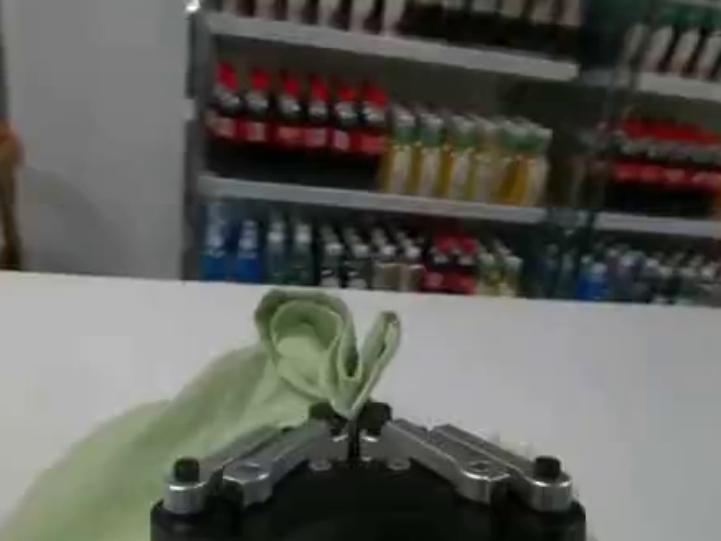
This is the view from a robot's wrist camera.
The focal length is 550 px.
Find the distance between pixel (655, 149) and the camera. Report lengths in meters. Number only.

1.52

Range to pixel (116, 45) in meters? Number only.

1.62

Judging from the image, how far is pixel (190, 75) from pixel (546, 385) in meters? Number only.

0.92

distance from camera to pixel (190, 75) in meters? Number only.

1.09

